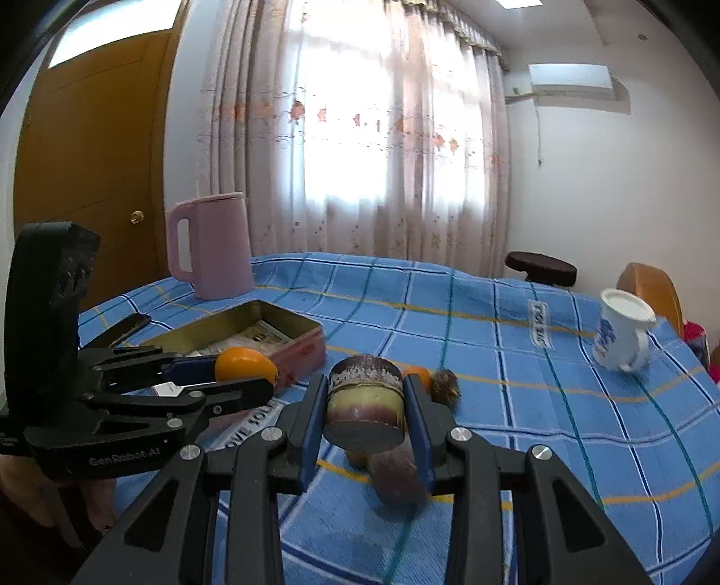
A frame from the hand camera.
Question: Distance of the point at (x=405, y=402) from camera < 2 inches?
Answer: No

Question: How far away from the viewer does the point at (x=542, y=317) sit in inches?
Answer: 14.9 inches

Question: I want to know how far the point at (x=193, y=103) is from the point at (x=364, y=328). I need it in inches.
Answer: 45.0 inches

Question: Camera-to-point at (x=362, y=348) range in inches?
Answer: 13.8 inches

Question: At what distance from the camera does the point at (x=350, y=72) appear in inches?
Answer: 40.9 inches

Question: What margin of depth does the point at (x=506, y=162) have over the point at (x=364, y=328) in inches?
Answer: 59.6 inches

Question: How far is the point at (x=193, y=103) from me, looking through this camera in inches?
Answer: 28.2 inches

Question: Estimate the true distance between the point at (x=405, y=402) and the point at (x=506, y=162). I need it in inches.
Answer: 100.3 inches

